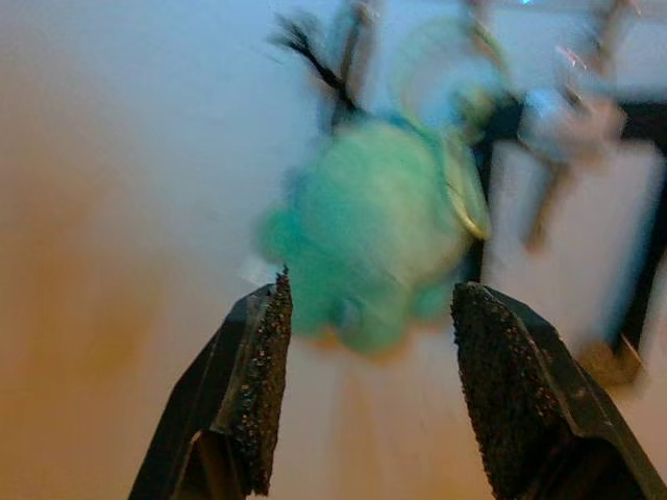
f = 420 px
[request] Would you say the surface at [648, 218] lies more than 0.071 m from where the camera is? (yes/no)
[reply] Yes
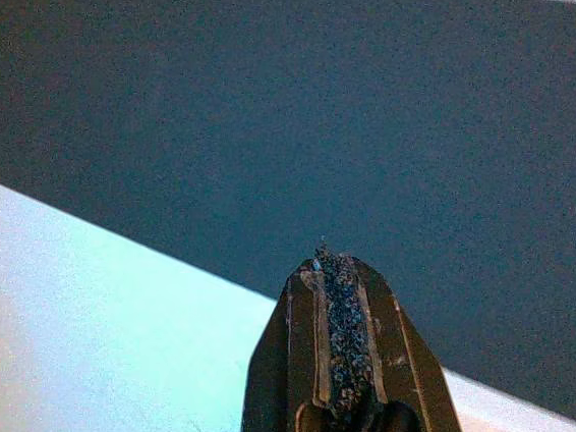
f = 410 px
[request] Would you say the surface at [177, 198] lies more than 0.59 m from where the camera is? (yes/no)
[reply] No
